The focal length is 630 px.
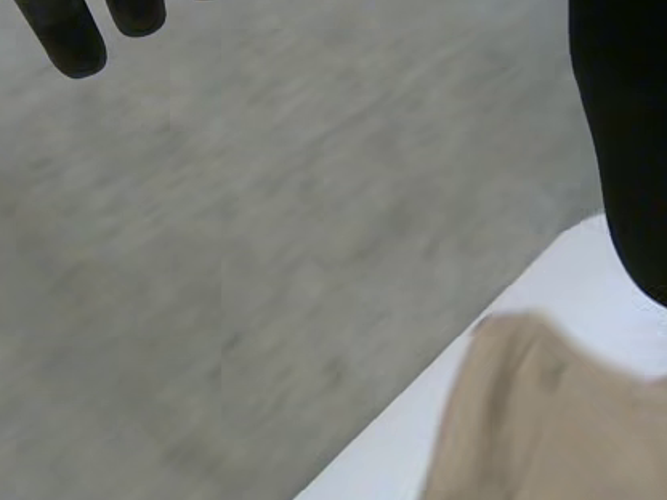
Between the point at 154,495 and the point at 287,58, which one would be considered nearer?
the point at 154,495

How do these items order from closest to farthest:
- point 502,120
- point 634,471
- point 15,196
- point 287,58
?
1. point 634,471
2. point 15,196
3. point 287,58
4. point 502,120

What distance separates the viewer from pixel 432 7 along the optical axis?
0.894 metres

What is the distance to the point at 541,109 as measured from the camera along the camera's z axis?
95.3 centimetres

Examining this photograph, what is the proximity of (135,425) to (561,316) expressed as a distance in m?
0.440

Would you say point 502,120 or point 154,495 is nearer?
point 154,495

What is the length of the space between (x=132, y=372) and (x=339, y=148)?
356mm

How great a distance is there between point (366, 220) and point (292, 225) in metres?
0.100

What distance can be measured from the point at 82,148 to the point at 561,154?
68.4 centimetres

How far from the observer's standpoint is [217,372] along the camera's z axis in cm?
65.8

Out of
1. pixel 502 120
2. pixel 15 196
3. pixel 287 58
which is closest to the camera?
pixel 15 196

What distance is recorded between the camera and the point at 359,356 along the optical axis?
735mm

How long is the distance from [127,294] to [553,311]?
0.444 m

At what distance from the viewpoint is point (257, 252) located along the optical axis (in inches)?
27.67

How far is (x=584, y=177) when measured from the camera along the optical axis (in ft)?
3.173

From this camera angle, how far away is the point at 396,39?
853mm

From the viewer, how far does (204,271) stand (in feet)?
2.202

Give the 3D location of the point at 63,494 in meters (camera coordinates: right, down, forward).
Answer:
(-0.244, 0.221, 0.575)

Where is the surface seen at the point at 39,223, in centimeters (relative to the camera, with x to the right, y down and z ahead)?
(-28.6, -2.6, 60.6)

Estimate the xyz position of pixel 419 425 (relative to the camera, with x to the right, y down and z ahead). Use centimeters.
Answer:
(8.5, 17.4, 63.7)

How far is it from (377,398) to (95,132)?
428mm

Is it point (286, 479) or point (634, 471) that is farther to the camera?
point (286, 479)

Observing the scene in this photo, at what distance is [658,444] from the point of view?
15.47 inches
